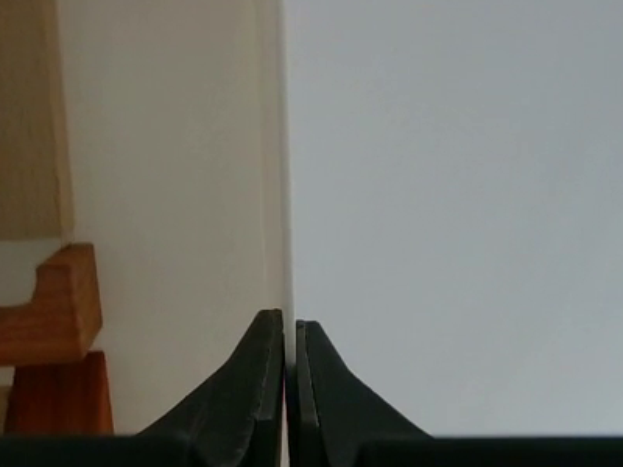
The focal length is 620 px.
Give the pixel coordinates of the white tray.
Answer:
(197, 151)

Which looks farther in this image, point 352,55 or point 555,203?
point 555,203

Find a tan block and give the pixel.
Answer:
(14, 108)

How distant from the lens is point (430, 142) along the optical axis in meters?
0.62

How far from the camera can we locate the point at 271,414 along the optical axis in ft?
0.28

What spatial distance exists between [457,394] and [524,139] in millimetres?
310

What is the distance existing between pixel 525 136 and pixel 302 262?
264 mm

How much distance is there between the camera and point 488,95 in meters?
0.60

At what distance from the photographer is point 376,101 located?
0.60 meters

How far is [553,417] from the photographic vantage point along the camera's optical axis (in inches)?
28.15

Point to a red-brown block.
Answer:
(61, 394)

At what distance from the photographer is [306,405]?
3.54 inches

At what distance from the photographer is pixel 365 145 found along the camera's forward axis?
0.62m

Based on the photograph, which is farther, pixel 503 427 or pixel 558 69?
pixel 503 427

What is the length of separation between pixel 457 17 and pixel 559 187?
0.20 m

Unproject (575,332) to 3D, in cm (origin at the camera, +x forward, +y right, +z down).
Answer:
(67.4, 28.8, 10.8)

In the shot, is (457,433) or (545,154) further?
(457,433)

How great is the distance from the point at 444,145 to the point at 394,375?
0.28 meters

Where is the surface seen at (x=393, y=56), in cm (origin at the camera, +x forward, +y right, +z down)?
(58.1, 7.7, -16.7)

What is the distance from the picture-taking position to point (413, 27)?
22.33 inches
